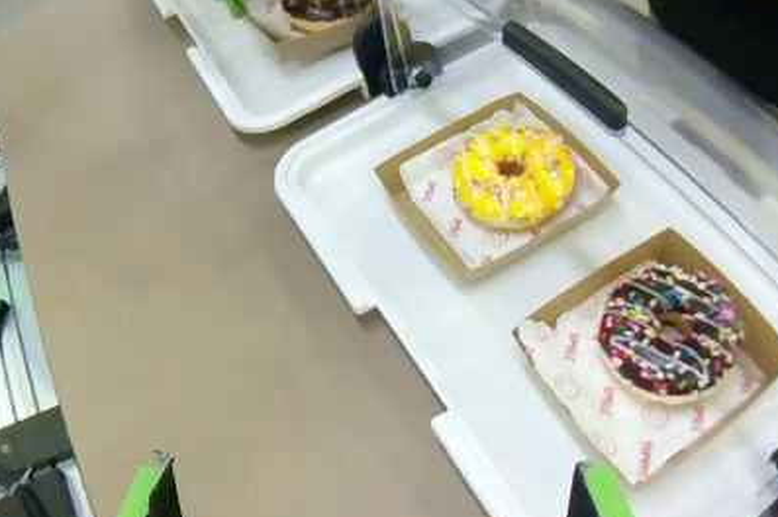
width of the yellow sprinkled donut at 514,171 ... 9.3cm
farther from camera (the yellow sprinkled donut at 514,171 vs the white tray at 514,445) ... the yellow sprinkled donut
